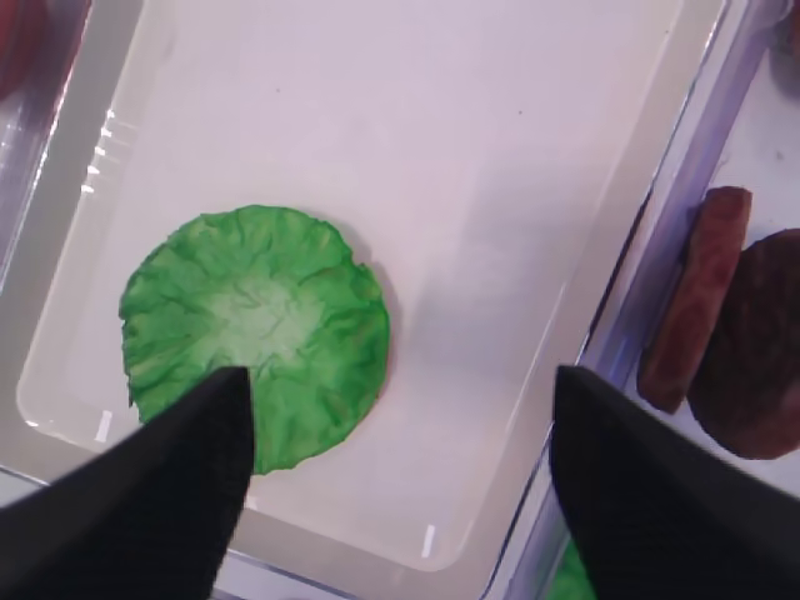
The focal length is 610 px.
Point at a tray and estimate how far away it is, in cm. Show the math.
Position in the image: (426, 138)
Edge pixels: (62, 121), (590, 319)
Apparent size = √((590 − 62)² + (319 − 121)²) = 564 px
True size ≈ 25.4 cm
Depth = focal length × true size / apparent size = 610 × 25.4 / 564 = 27.5 cm
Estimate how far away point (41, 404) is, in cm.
30.0
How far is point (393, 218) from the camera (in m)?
0.288
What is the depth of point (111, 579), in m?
0.066
